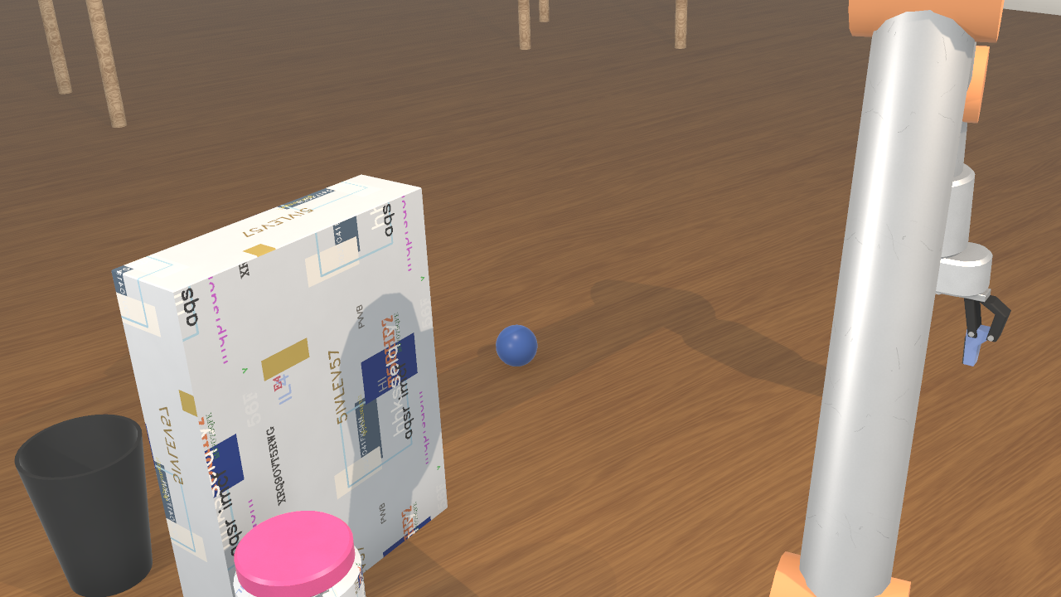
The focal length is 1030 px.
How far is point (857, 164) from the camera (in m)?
0.463
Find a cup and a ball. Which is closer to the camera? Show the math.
Cup: at (92, 502), depth ≈ 71.8 cm
Ball: at (516, 345), depth ≈ 103.7 cm
Depths: 71.8 < 103.7
Closer: cup
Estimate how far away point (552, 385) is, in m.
1.025
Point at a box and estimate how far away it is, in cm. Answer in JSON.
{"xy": [290, 375], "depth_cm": 66.7}
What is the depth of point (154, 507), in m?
0.861
